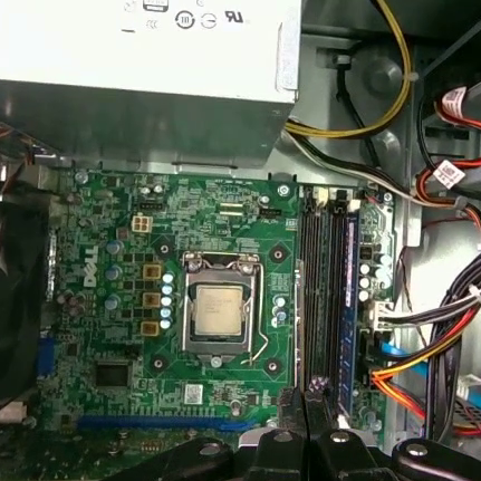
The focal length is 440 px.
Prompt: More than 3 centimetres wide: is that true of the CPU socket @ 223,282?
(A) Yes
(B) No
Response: (A) Yes

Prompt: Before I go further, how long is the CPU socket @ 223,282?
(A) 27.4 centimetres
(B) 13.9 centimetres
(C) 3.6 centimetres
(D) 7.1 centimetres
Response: (D) 7.1 centimetres

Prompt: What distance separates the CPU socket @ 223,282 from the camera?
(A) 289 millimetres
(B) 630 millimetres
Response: (A) 289 millimetres

